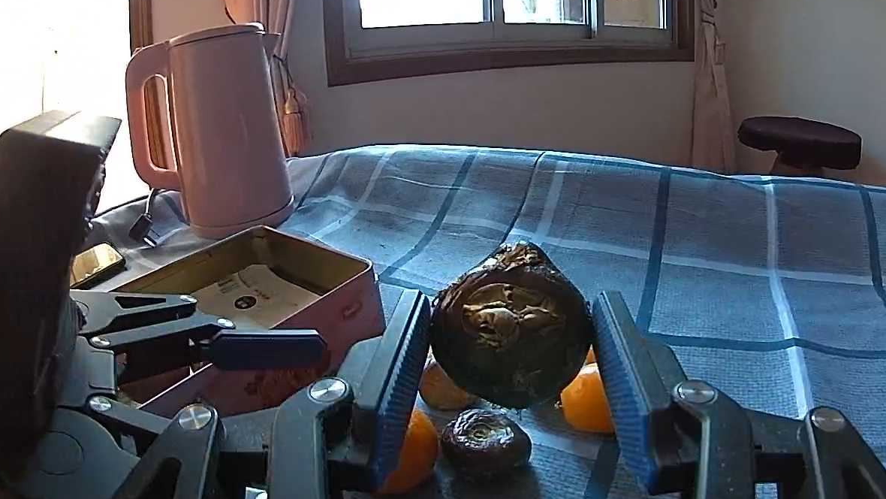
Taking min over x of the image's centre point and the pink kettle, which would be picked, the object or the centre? the object
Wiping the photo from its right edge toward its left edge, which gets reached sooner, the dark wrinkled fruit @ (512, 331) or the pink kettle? the dark wrinkled fruit
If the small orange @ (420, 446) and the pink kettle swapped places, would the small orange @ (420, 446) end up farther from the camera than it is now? yes
